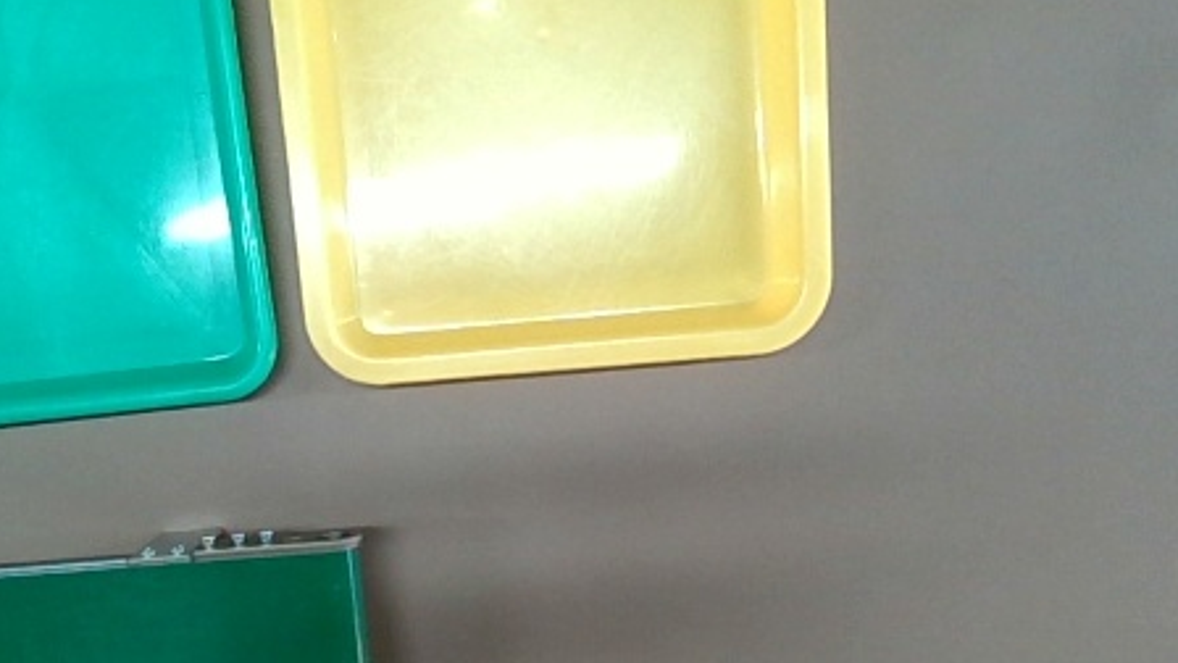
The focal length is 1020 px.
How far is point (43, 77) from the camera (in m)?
0.528
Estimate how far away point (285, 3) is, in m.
0.492
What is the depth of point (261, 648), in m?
0.504
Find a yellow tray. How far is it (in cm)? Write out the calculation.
Location: (556, 46)
Edge pixels: (284, 114), (823, 97)
Span in the image = sqrt((823 - 284)^2 + (114 - 97)^2) = 539 px
Physical span ≈ 26.3 cm
Depth = focal length * physical span / span in the image = 1020 * 26.3 / 539 = 49.8 cm
